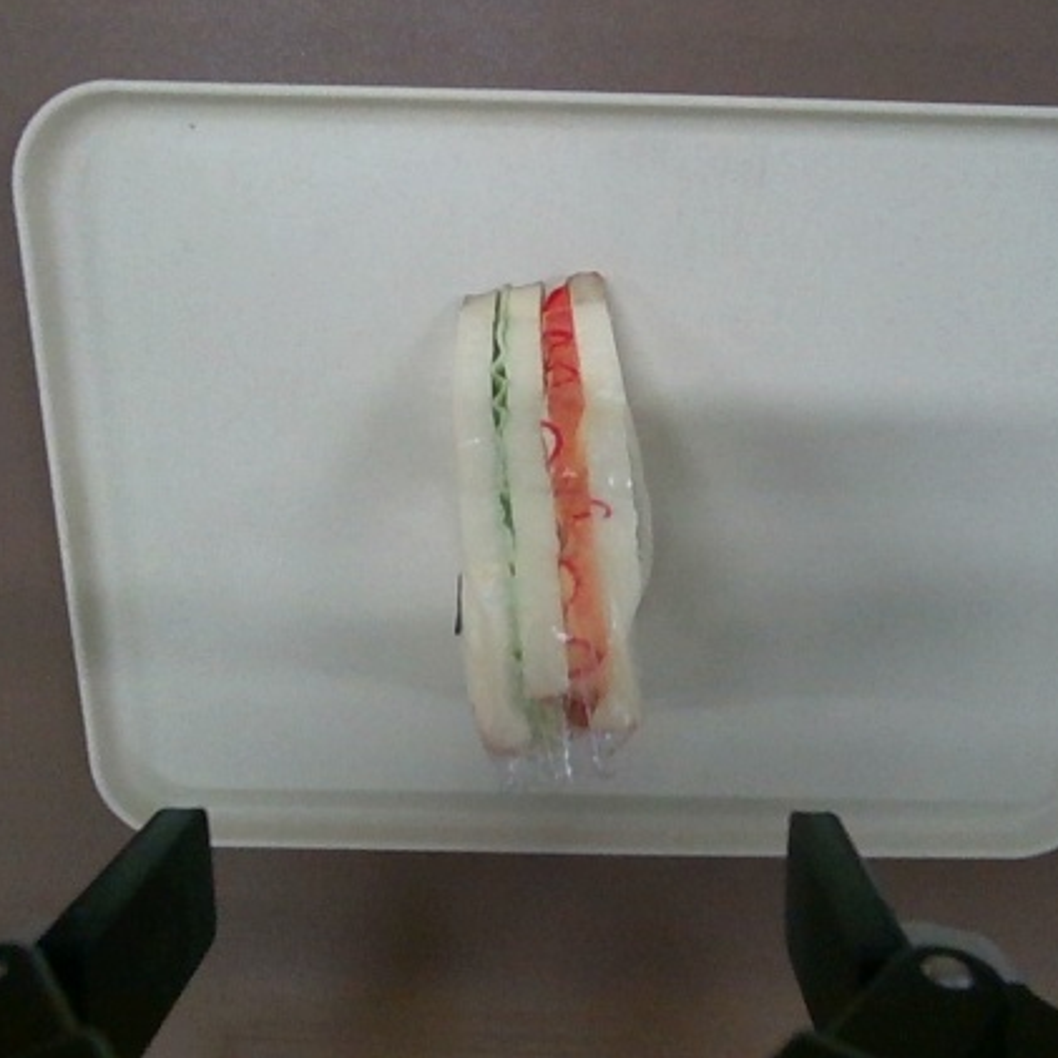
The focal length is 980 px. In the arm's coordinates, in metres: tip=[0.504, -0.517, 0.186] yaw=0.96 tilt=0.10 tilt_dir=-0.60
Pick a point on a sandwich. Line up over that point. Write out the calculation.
Sandwich: at (551, 526)
Spot straight below the gripper: (530, 617)
Offset right in the image ≈ 0.006 m
Offset up in the image ≈ 0.020 m
Image right, in the arm's axes = (cos(yaw), sin(yaw)) = (cos(0.96), sin(0.96)) = (0.574, 0.819)
Image up, in the arm's axes = (-sin(yaw), cos(yaw)) = (-0.819, 0.574)
Move = offset right · image right + offset up · image up = 0.006 · (0.574, 0.819) + 0.020 · (-0.819, 0.574) = (-0.013, 0.016) m
Target = tip + move = (0.504, -0.517) + (-0.013, 0.016) = (0.491, -0.501) m
Length of the move = √((-0.013)² + 0.016²) = 0.021 m
Lined up before the move (within 0.02 m)? 0.021 ≥ 0.02, so no
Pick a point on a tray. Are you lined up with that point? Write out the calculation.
Tray: at (903, 222)
Spot straight below the gripper: (530, 617)
Offset right in the image ≈ 0.117 m
Offset up in the image ≈ 0.100 m
Image right, in the arm's axes = (cos(yaw), sin(yaw)) = (cos(0.96), sin(0.96)) = (0.574, 0.819)
Image up, in the arm's axes = (-sin(yaw), cos(yaw)) = (-0.819, 0.574)
Move = offset right · image right + offset up · image up = 0.117 · (0.574, 0.819) + 0.100 · (-0.819, 0.574) = (-0.015, 0.153) m
Target = tip + move = (0.504, -0.517) + (-0.015, 0.153) = (0.489, -0.364) m
Length of the move = √((-0.015)² + 0.153²) = 0.154 m
Lined up (within 0.02 m)? 0.154 ≥ 0.02, so no
